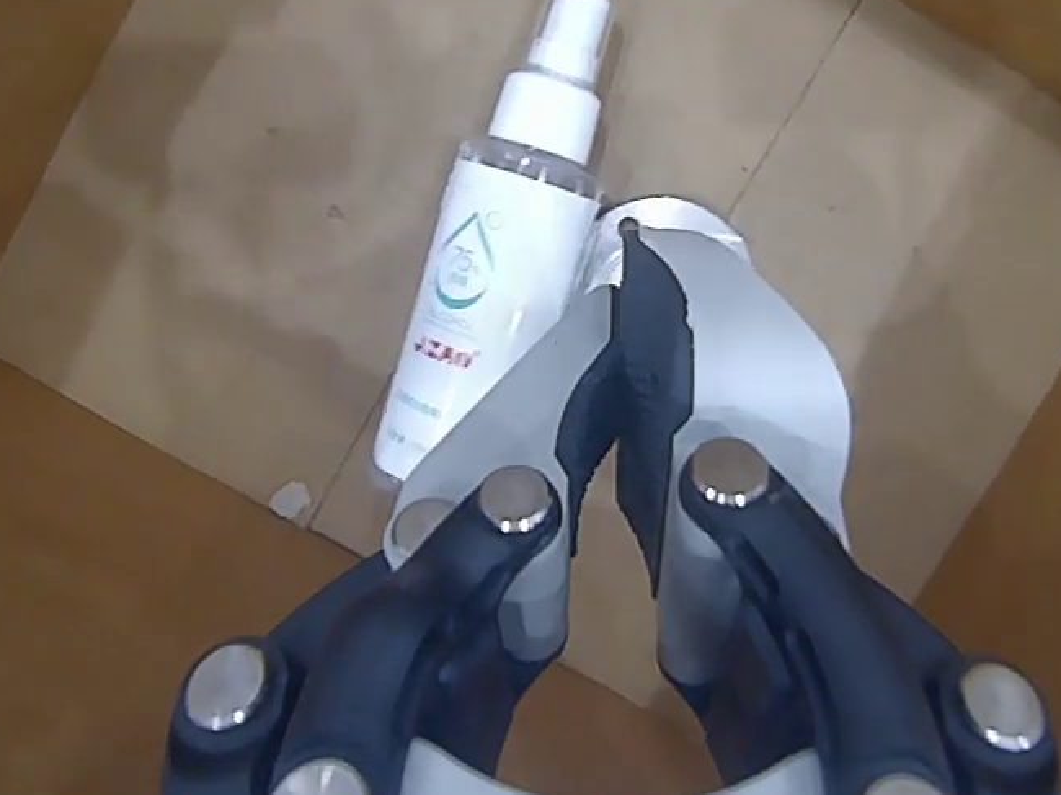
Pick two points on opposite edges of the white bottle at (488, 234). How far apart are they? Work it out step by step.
True size ≈ 3.8 cm
Endpoints: (437, 220), (583, 262)
Size in pixels = √((583 - 437)² + (262 - 220)²) = 152 px
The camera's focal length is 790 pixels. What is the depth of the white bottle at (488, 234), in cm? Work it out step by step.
Depth = focal length × true size / size in pixels = 790 × 3.8 / 152 = 19.8 cm
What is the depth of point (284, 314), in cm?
22.7
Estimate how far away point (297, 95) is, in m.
0.22
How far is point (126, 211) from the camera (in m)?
0.22
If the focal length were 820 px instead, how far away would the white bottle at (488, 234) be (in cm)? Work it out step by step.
Depth = focal length × true size / size in pixels = 820 × 3.8 / 152 = 20.5 cm
